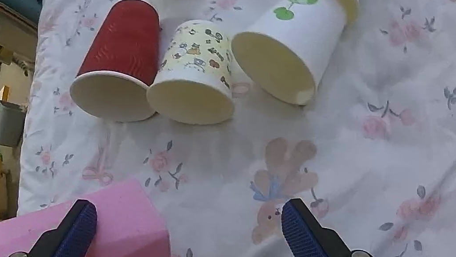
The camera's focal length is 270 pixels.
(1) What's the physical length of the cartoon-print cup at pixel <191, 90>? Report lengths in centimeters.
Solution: 8.9 centimeters.
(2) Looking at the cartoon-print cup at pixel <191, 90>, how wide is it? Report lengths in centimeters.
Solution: 5.7 centimeters.
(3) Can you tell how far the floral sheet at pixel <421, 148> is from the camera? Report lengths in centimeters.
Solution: 13.7 centimeters.
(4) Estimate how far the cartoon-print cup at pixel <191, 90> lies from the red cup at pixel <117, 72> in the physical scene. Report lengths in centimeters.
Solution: 6.7 centimeters.
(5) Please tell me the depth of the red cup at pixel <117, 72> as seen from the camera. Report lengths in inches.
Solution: 8.6 inches.
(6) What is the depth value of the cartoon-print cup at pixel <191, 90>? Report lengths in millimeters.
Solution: 197 millimeters.
